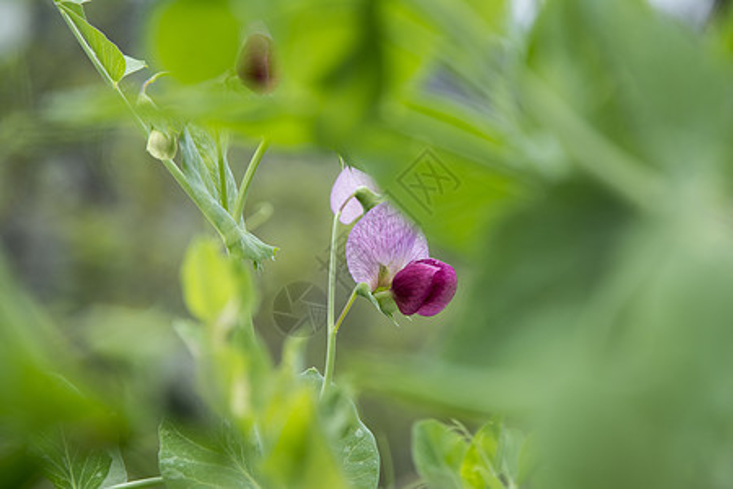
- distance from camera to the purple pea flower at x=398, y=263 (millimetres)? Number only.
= 327
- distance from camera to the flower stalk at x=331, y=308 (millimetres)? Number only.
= 309
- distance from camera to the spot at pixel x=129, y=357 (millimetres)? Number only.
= 200
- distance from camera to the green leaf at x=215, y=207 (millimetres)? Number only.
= 293
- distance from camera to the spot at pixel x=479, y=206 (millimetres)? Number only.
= 194
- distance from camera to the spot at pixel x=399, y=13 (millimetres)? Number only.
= 187
